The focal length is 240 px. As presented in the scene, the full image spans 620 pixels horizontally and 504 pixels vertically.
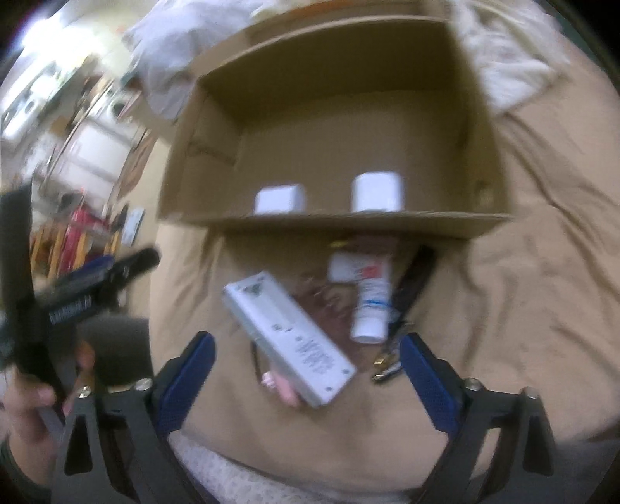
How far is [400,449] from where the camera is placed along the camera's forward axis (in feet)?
0.484

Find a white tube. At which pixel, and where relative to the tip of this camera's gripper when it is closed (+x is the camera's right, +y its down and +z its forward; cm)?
(369, 306), offset (4.4, -0.9, 4.2)

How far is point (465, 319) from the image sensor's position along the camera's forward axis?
0.159 meters

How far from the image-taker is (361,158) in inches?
8.64

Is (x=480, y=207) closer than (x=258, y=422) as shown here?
Yes

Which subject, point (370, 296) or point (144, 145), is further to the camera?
point (144, 145)

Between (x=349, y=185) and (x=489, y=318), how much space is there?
0.177 m

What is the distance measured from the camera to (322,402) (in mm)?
151

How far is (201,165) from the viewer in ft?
0.778

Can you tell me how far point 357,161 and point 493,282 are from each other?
0.563 feet

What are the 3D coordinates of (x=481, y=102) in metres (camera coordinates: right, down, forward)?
(0.114, -0.110, 0.096)

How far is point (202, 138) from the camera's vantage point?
0.747 ft

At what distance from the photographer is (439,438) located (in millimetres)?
138

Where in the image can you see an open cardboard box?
(348, 224)

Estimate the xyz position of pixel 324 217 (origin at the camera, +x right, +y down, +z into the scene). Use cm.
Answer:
(1.0, -3.1, 14.2)

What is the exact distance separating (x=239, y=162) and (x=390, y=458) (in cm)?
37.0

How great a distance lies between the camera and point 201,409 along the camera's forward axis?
22.7 centimetres

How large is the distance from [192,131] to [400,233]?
9.63 inches

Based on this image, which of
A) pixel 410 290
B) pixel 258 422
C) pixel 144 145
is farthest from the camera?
pixel 144 145

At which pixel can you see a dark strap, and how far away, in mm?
[414, 277], 180 mm
